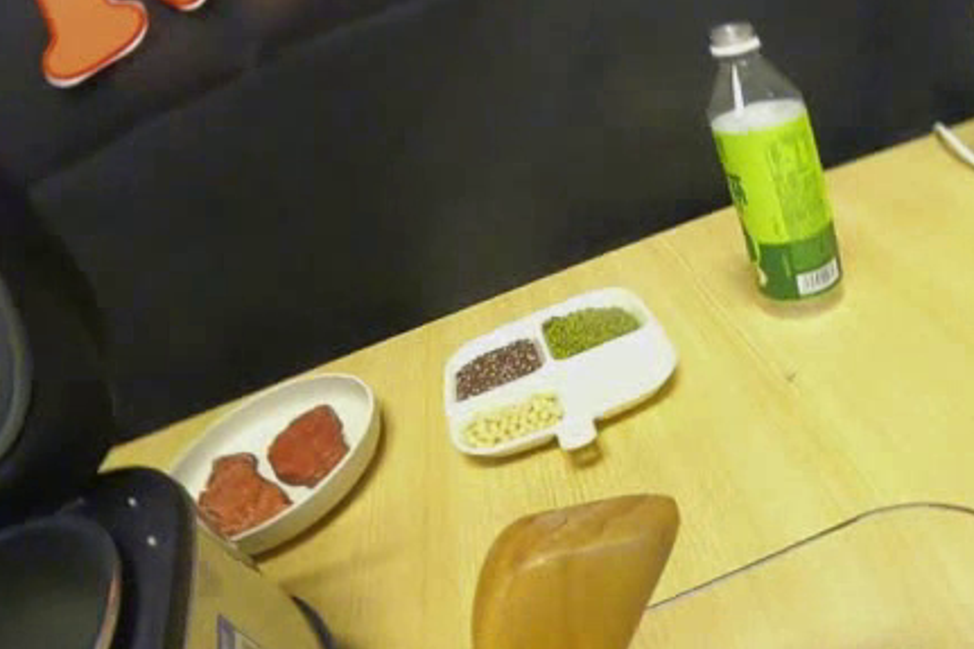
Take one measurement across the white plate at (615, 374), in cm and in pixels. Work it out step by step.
Physical size ~ 16.7 cm
Edge pixels: (446, 422), (668, 337)
Size in pixels = sqrt((668 - 446)**2 + (422 - 337)**2) = 238 px
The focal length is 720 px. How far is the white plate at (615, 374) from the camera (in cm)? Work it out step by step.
Depth = focal length * physical size / size in pixels = 720 * 16.7 / 238 = 50.5 cm
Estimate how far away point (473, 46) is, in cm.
59.9
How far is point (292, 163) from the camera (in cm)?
63.7
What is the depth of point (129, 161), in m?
0.618
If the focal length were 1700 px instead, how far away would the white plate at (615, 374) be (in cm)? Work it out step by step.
Depth = focal length * physical size / size in pixels = 1700 * 16.7 / 238 = 119.3 cm
